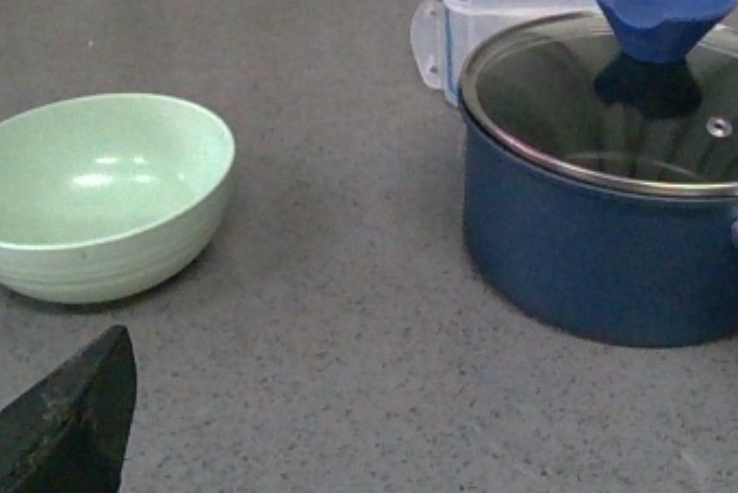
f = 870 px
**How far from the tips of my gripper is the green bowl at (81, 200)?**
About 388 mm.

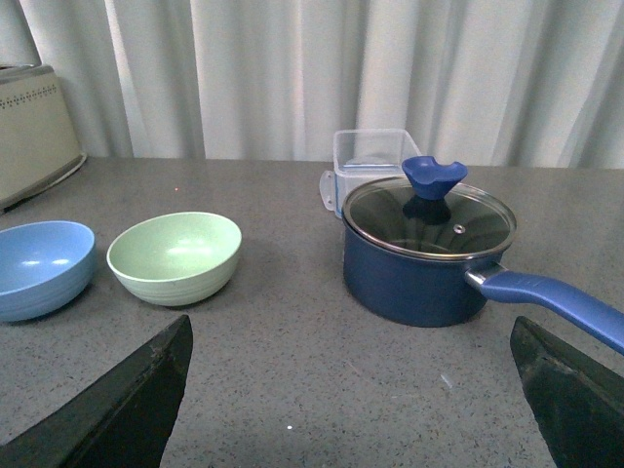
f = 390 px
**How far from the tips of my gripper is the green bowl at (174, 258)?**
About 387 mm.

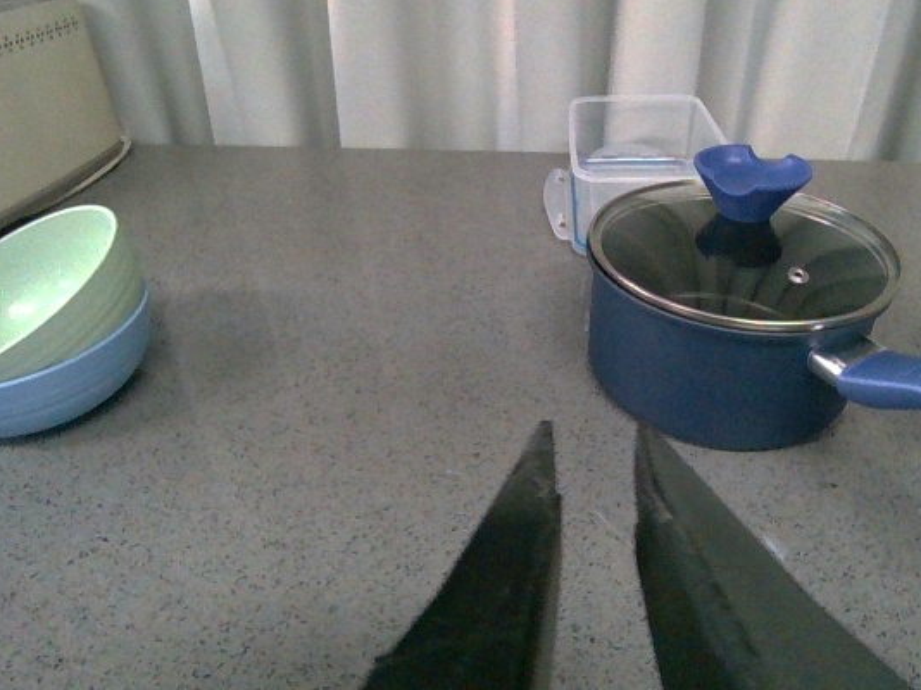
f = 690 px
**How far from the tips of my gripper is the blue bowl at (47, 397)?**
About 355 mm.

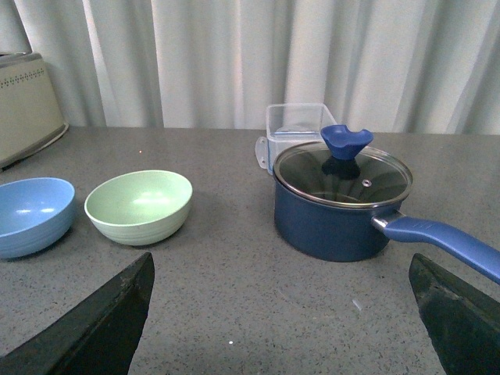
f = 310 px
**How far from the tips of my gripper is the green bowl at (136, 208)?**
About 387 mm.

